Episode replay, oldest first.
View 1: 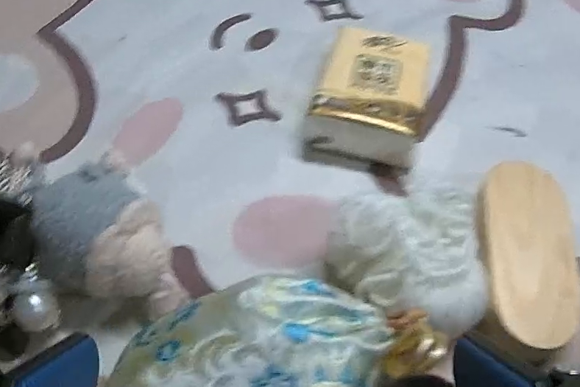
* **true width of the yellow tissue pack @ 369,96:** 5.7 cm
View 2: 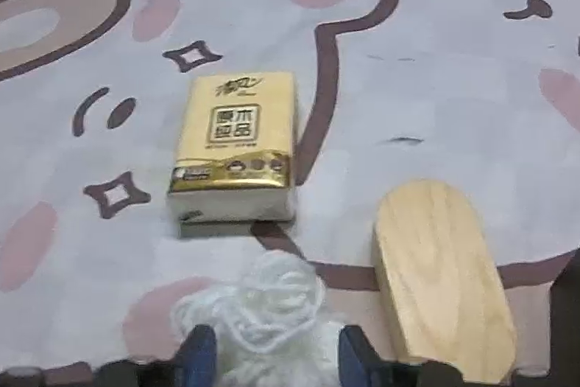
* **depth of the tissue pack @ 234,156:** 25.0 cm
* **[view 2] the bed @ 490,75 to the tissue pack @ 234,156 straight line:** 15.9 cm
